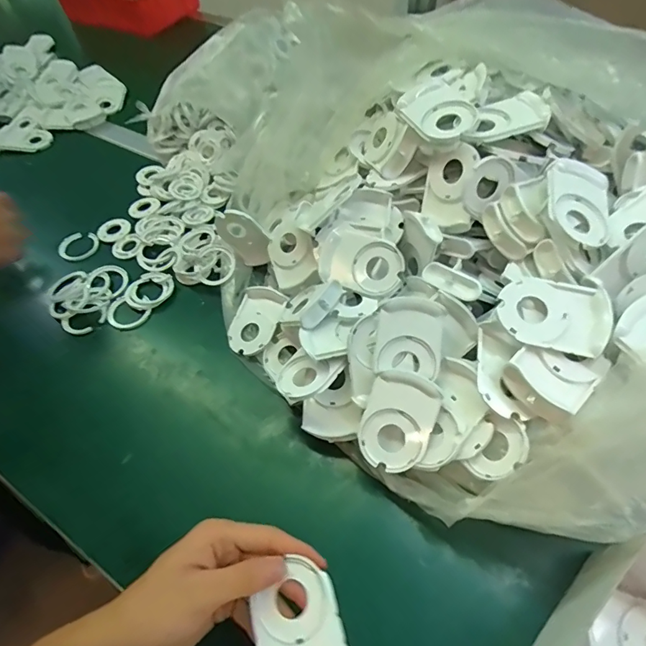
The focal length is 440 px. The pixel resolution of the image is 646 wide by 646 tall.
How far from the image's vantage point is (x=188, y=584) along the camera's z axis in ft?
0.923

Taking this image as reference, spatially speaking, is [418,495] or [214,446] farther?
[214,446]

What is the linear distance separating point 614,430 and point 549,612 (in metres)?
0.161

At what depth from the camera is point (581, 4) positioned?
1.535 meters

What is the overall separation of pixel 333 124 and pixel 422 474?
17.40 inches

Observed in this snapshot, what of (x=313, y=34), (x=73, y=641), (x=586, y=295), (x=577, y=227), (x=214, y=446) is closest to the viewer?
(x=73, y=641)

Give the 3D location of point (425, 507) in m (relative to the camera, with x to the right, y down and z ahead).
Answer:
(0.085, 0.152, 0.360)

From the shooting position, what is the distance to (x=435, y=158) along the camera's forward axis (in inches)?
17.37

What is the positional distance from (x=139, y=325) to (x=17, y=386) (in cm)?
14.3

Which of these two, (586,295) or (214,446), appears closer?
(586,295)

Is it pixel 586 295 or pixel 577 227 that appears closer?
pixel 586 295

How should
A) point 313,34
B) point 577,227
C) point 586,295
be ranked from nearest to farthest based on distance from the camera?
point 586,295 < point 577,227 < point 313,34

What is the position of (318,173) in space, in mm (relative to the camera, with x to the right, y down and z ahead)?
(-5, -190, 557)

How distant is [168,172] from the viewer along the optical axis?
0.675 metres

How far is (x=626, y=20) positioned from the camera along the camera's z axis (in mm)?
1535

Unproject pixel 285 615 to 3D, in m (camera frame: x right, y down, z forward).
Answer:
(-0.026, 0.198, 0.297)

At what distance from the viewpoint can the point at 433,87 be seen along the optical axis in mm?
445

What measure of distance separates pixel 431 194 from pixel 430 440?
249 millimetres

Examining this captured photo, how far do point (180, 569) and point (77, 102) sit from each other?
815 millimetres

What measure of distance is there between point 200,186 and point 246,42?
0.246 meters

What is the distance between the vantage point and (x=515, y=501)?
31.5 centimetres

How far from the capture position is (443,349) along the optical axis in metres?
0.384

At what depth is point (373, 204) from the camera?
1.541ft
